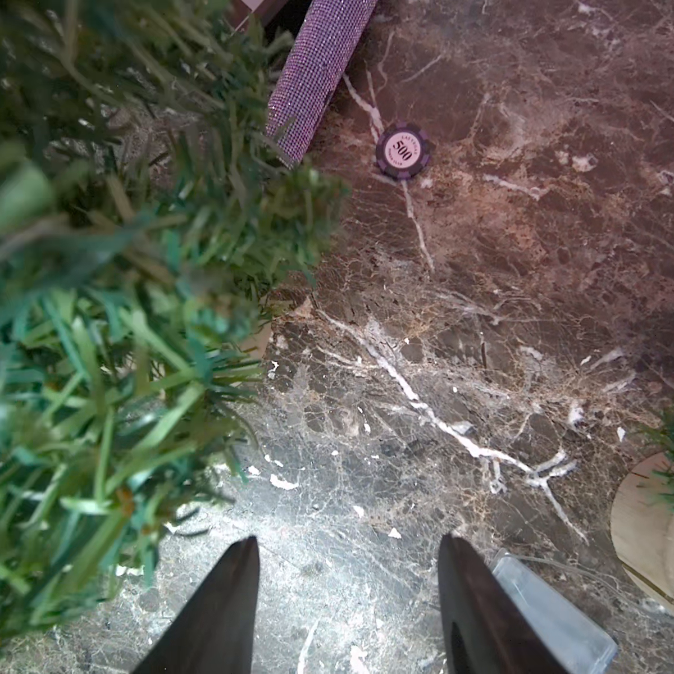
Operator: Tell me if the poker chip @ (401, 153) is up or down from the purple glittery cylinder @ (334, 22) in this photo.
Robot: down
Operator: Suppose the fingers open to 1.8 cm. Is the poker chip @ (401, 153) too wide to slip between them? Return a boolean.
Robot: true
